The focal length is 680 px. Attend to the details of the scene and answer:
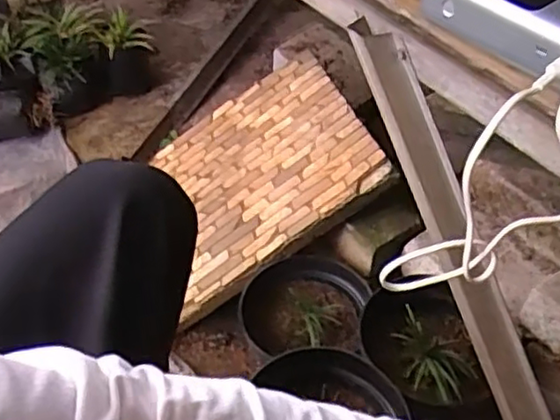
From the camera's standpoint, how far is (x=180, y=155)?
43.68 inches

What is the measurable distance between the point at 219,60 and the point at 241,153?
1.287 ft

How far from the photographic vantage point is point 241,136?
1.060 m

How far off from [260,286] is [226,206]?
143mm

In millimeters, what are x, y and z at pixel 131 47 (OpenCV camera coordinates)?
(-268, -295, 1223)

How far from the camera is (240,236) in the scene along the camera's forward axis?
98.3 centimetres

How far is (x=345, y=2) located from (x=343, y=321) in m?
0.439

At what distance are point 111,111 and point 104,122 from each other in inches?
1.14

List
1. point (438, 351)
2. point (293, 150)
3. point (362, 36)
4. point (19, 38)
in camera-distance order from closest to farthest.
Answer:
point (362, 36)
point (438, 351)
point (293, 150)
point (19, 38)

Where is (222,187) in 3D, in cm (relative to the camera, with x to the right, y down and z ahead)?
(-8.8, -3.5, 103.4)

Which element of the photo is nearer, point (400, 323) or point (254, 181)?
point (400, 323)

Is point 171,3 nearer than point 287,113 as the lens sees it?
No

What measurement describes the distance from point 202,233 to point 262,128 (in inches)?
7.42

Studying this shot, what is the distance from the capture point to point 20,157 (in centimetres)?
118.5

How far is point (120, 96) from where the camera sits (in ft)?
4.265

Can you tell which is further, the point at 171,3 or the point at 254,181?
the point at 171,3

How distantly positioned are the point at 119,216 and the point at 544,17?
1.072 ft

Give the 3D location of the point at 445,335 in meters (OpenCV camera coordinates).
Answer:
(0.193, 0.146, 0.795)

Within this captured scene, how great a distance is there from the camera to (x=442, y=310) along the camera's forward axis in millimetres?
828

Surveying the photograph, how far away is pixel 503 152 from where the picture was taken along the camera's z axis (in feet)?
2.522

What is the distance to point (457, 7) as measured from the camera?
1.635 ft

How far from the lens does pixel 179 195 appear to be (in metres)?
0.512

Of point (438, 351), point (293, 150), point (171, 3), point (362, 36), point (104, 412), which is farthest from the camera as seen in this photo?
point (171, 3)
